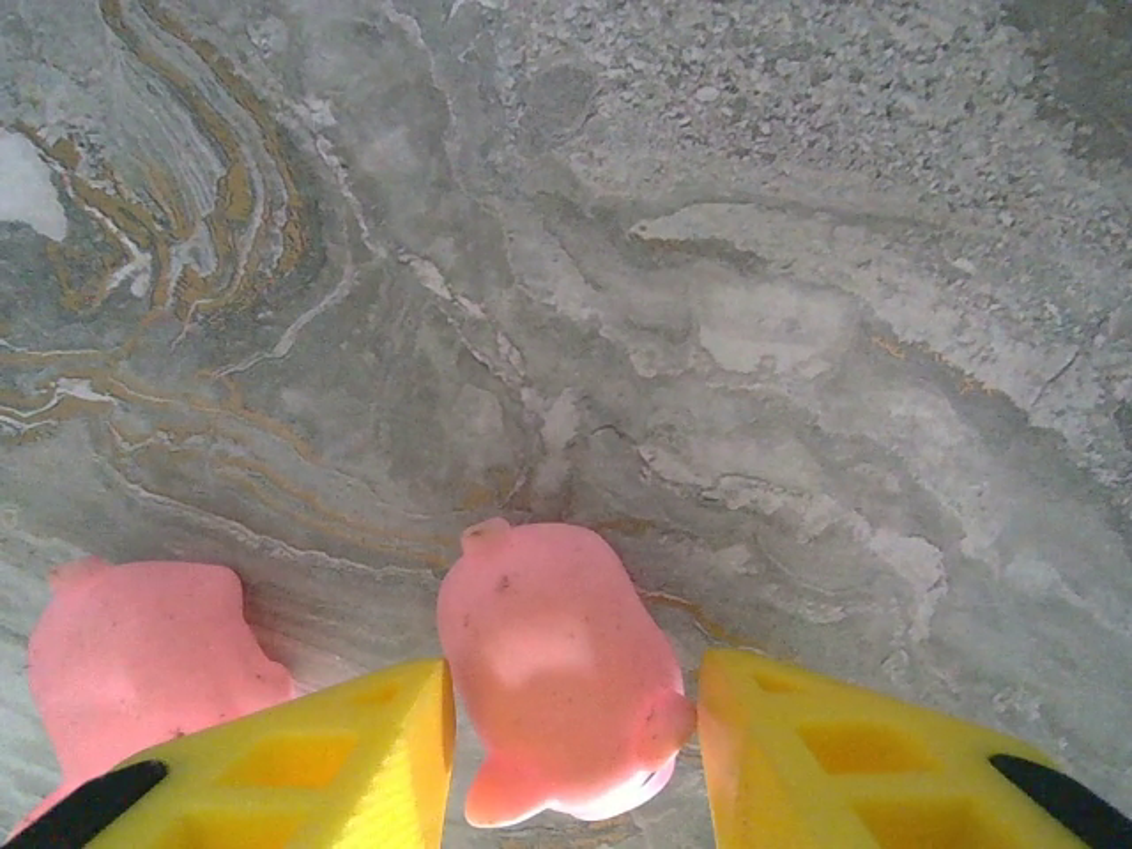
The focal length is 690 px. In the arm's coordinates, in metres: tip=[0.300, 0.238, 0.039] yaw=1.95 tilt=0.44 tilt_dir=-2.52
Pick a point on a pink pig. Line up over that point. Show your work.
Pink pig: at (552, 669)
Going straight down, the gripper lands at: (576, 686)
Gap right in the picture ≈ -0.002 m
Gap up in the picture ≈ 0.005 m
Picture right, in the arm's axes = (cos(yaw), sin(yaw)) = (cos(1.95), sin(1.95)) = (-0.370, 0.929)
Picture up, in the arm's axes = (-sin(yaw), cos(yaw)) = (-0.929, -0.370)
Move = gap right × picture right + gap up × picture up = -0.002 × (-0.370, 0.929) + 0.005 × (-0.929, -0.370) = (-0.004, -0.004) m
Target = tip + move = (0.300, 0.238) + (-0.004, -0.004) = (0.296, 0.234) m
Length of the move = √((-0.004)² + (-0.004)²) = 0.006 m
Lined up already (within 0.02 m)? 0.006 < 0.02, so yes
